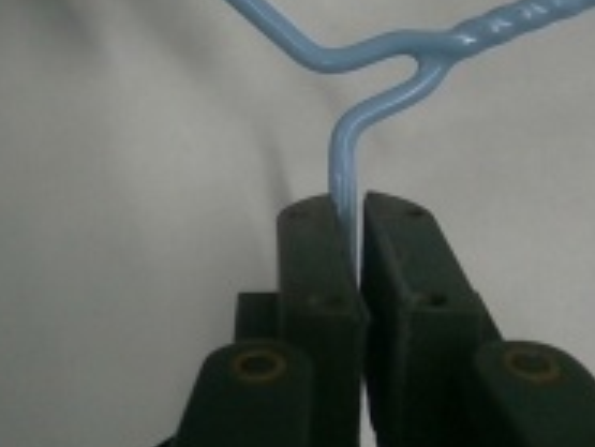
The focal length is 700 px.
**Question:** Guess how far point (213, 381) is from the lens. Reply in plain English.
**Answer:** Roughly 6.7 centimeters.

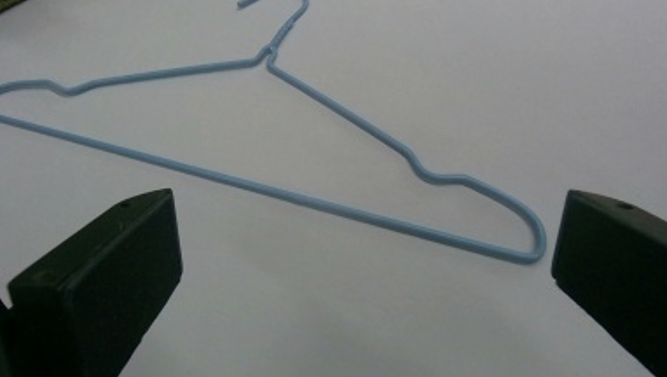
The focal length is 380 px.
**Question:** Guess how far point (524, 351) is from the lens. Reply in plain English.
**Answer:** Roughly 17.0 centimeters.

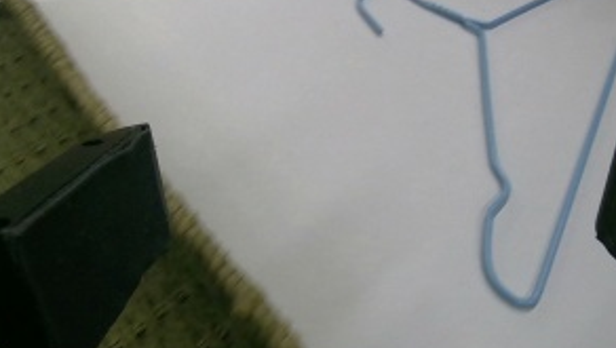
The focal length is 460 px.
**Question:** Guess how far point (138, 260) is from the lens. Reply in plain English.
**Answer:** Roughly 8.3 centimeters.

